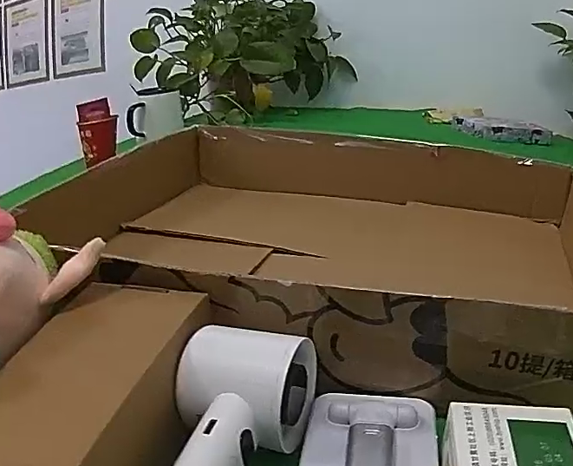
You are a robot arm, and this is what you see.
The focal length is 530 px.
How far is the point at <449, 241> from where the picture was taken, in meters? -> It's 0.469 m away.
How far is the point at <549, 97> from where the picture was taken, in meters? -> It's 1.194 m away.
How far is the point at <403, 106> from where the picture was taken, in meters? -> It's 1.331 m away.
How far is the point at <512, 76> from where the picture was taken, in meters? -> It's 1.208 m away.
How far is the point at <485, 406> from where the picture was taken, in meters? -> It's 0.212 m away.
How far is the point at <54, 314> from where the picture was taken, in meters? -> It's 0.268 m away.
